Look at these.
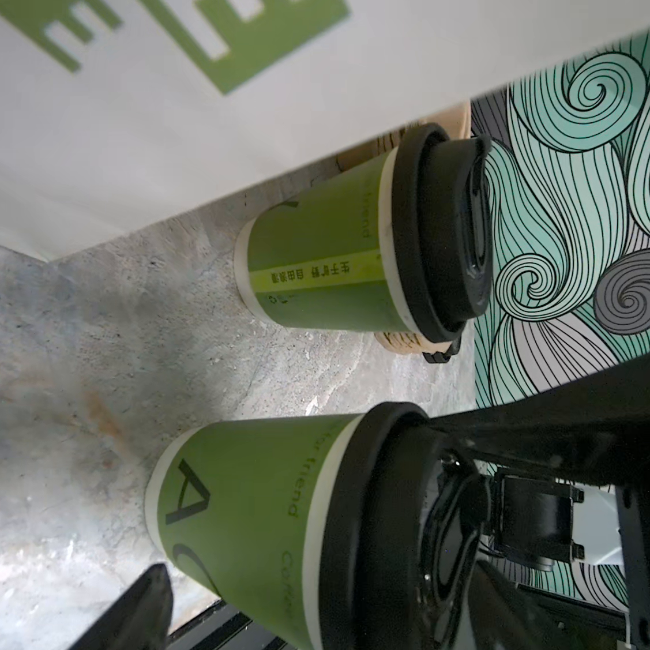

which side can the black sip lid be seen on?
right
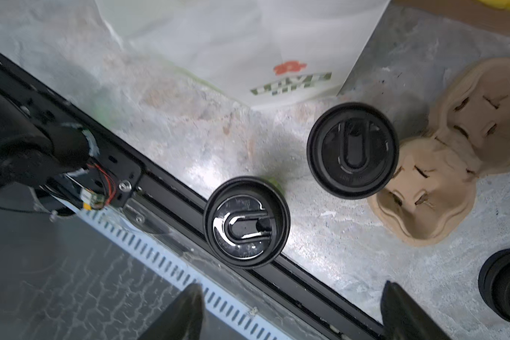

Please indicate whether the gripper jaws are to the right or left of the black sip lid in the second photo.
left
